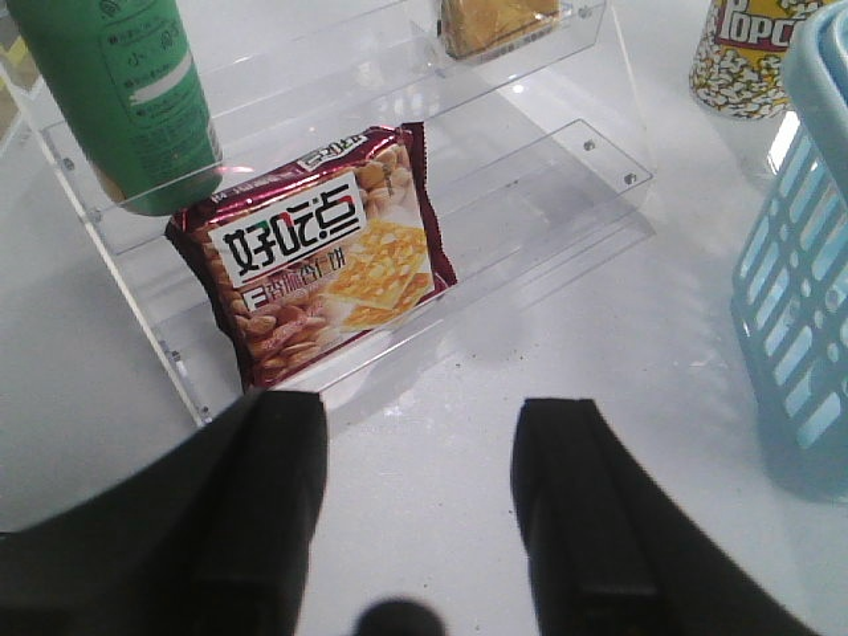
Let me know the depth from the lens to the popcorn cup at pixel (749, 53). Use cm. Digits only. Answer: 51.0
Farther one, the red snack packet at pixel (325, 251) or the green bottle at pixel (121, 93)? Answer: red snack packet
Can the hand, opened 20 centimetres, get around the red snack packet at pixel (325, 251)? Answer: Yes.
